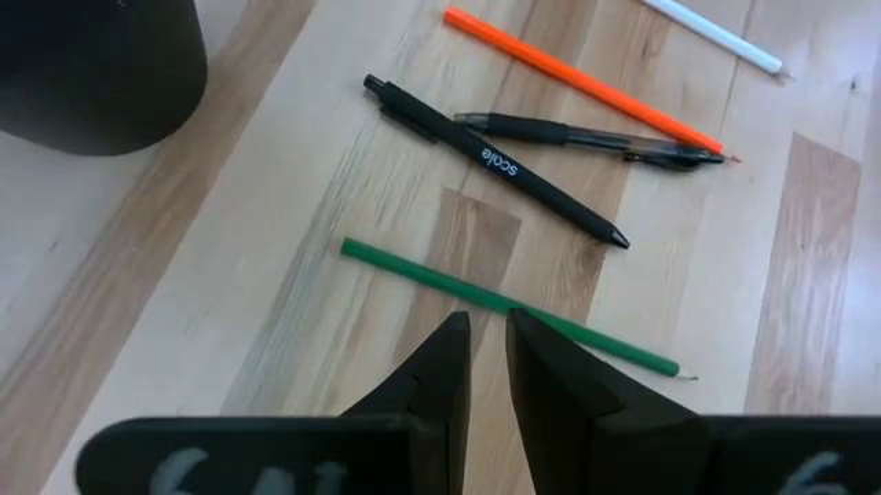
Quick one: fingertip distance to the orange pencil at (x=578, y=80)? Roughly is fine.
That's about 17 centimetres.
Quick one: fingertip distance to the white stick at (x=716, y=37)? Roughly is fine.
That's about 25 centimetres.
Quick one: fingertip distance to the black pen at (x=494, y=160)? Roughly is fine.
That's about 12 centimetres.
